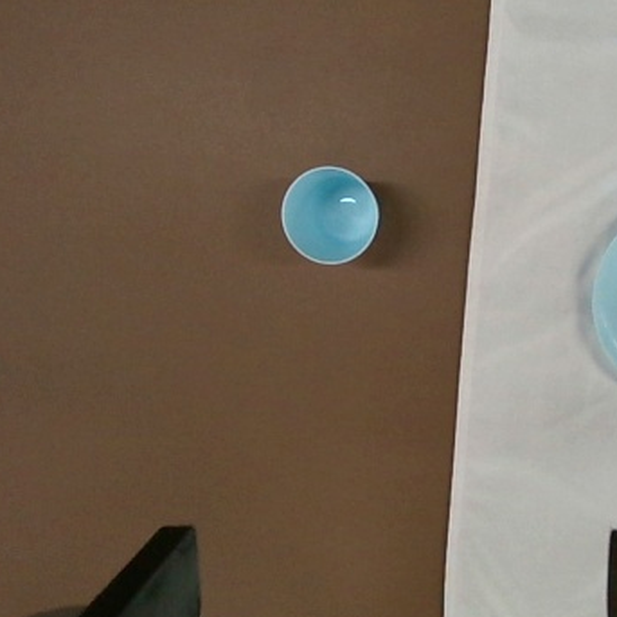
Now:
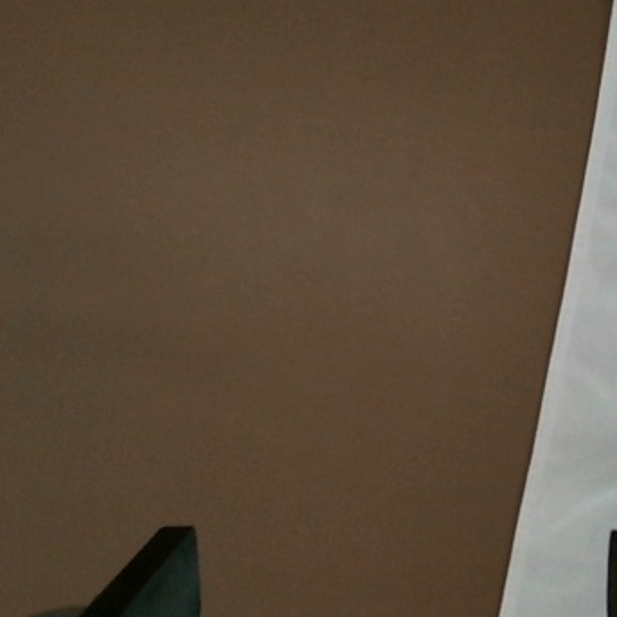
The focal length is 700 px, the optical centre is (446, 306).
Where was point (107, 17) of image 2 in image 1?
out of view
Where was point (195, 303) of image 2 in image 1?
[147, 101]
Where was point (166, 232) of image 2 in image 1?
[107, 36]
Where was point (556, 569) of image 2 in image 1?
[506, 295]
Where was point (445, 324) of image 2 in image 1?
[385, 91]
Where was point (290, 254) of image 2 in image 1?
[233, 43]
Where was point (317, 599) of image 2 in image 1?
[301, 358]
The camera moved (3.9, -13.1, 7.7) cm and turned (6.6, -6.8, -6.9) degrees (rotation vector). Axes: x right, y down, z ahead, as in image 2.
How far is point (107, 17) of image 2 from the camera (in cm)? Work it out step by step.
In image 1: out of view, so can't triangulate
Depth ≈ 58.5 cm
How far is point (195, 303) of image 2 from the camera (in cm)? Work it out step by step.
In image 1: (147, 101)
Lens distortion: small
Without the rotation = (147, 101) rotated by (-6.6, 6.8, 6.9) degrees = (268, 165)
Parallax in y = 165 - 303 = -138 px
Pixels from centre = 165 - 306 = -141 px
Depth = (focal length * move down - pixels from centre * move ahead) / parallax = (700 * (-13.1) - (-141) * 7.7) / (-138) = (-9170 - (-1085.7)) / (-138) = -8084.3 / (-138) = 58.6 cm
